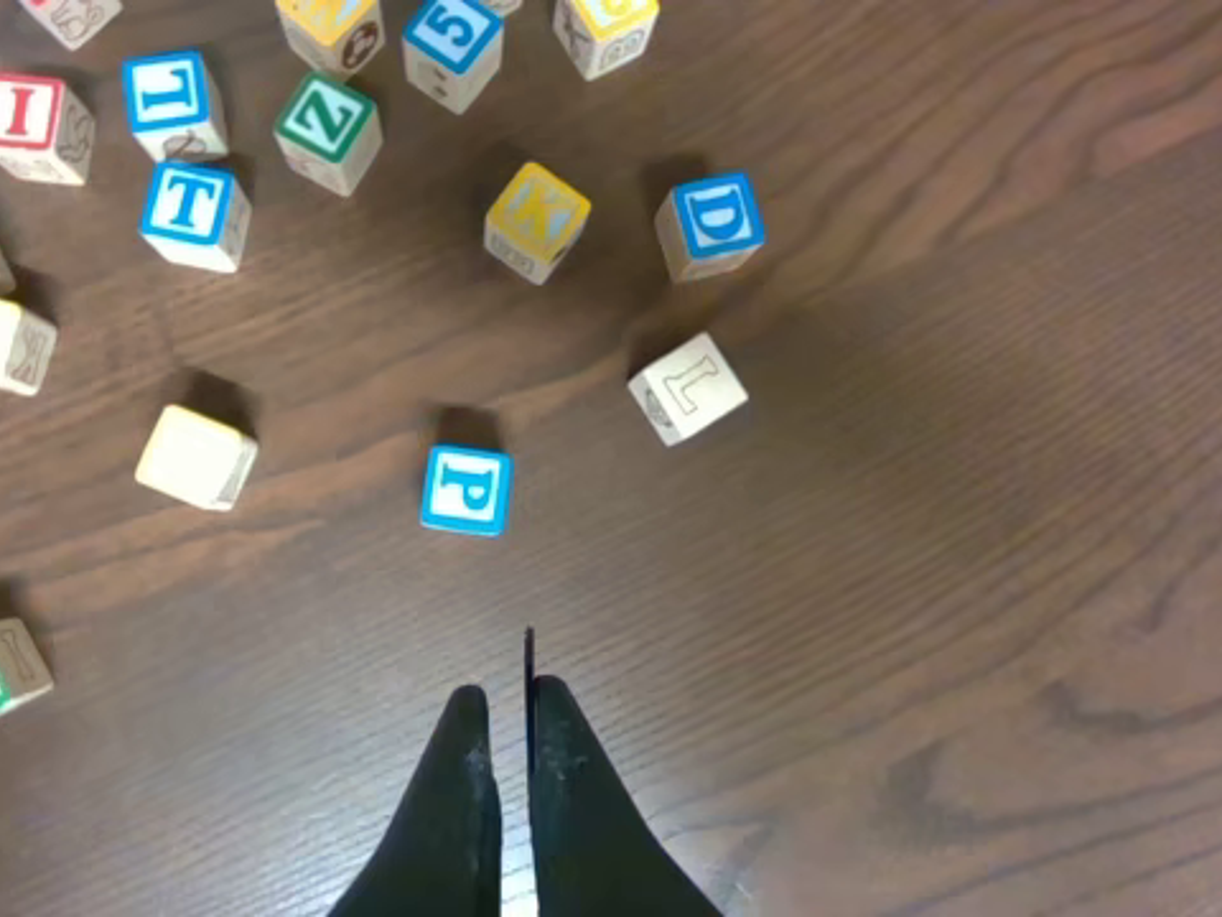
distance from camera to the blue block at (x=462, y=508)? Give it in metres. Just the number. 0.304
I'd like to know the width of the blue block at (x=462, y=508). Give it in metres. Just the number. 0.031
